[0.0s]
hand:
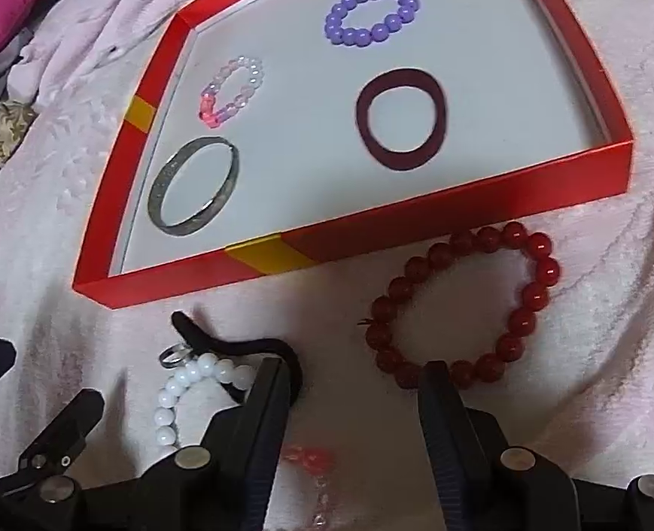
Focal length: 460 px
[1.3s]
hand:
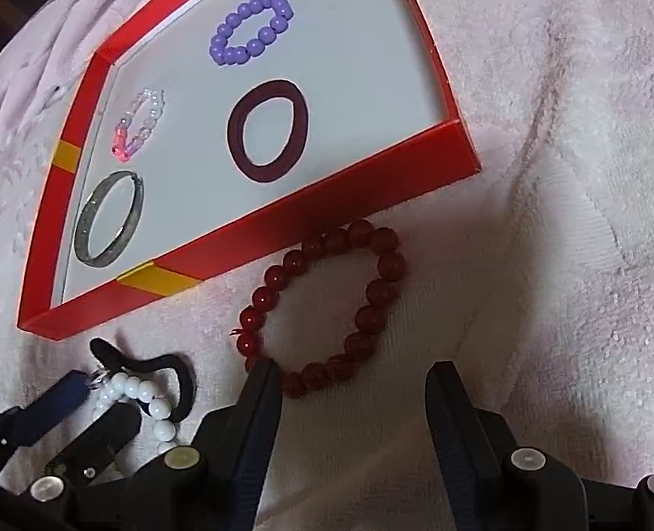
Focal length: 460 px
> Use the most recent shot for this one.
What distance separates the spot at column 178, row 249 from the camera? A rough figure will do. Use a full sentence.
Relative to the camera, the spot at column 178, row 249 sits at a depth of 17 centimetres.
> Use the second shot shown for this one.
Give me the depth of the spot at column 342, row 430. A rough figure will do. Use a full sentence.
The distance from the camera to the spot at column 342, row 430 comes out to 14 centimetres.
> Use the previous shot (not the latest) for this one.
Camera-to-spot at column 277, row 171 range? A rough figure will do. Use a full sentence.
The camera sees the spot at column 277, row 171 at a depth of 22 centimetres.
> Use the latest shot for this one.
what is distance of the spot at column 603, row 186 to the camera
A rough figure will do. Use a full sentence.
From where the picture was taken, the spot at column 603, row 186 is about 12 centimetres away.
